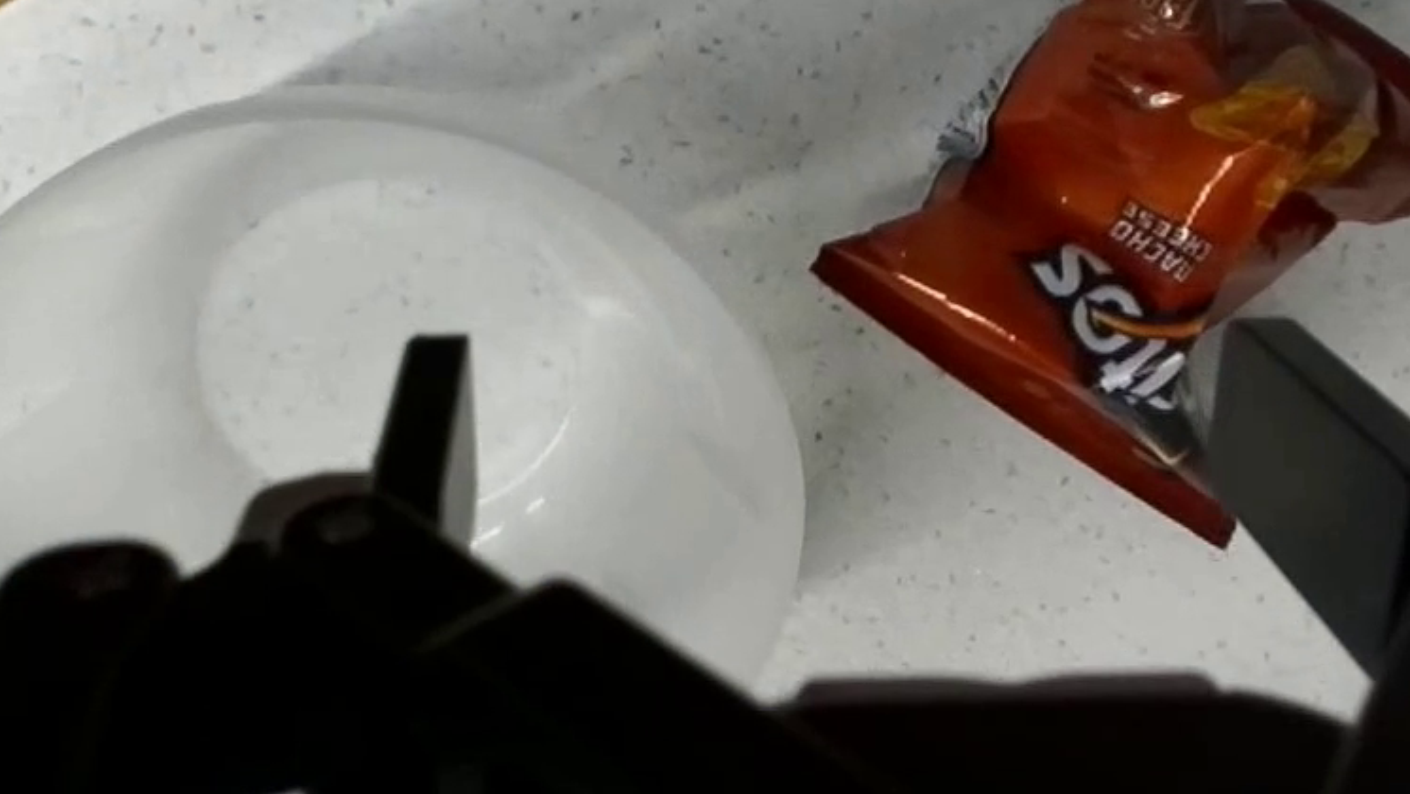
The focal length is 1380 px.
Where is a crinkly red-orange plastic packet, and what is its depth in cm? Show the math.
Pixel: (1206, 125)
Endpoints: (1010, 413), (1339, 11)
Apparent span = √((1339 − 1010)² + (413 − 11)²) = 519 px
Real span ≈ 12.1 cm
Distance = focal length × real span ÷ apparent span = 1380 × 12.1 ÷ 519 = 32.2 cm
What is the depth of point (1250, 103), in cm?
29.6
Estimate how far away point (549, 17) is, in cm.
35.0
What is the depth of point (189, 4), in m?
0.346
